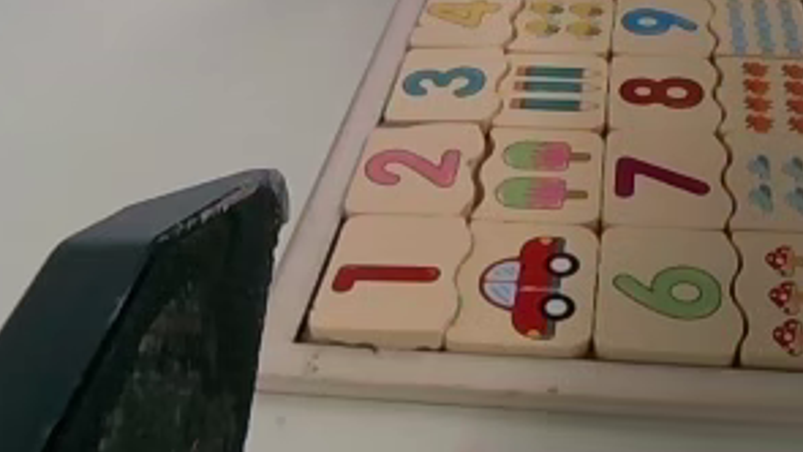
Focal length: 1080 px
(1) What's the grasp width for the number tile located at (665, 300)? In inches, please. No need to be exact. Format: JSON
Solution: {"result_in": 1}
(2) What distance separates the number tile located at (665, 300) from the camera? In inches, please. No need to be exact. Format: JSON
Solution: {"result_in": 8}
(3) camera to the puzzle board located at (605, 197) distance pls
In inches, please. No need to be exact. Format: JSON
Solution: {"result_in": 9}
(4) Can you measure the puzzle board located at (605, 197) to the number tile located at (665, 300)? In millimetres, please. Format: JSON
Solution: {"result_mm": 34}
